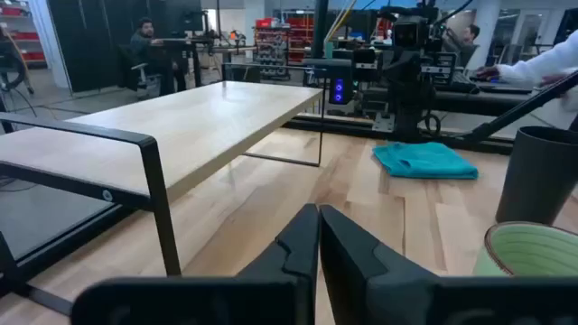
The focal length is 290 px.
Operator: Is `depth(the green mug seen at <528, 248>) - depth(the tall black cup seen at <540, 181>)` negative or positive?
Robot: negative
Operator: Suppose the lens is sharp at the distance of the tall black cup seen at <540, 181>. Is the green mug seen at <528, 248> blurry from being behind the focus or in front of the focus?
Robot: in front of the focus
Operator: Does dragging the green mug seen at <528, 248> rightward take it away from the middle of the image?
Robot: yes
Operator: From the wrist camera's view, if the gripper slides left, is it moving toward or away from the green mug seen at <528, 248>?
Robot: away from
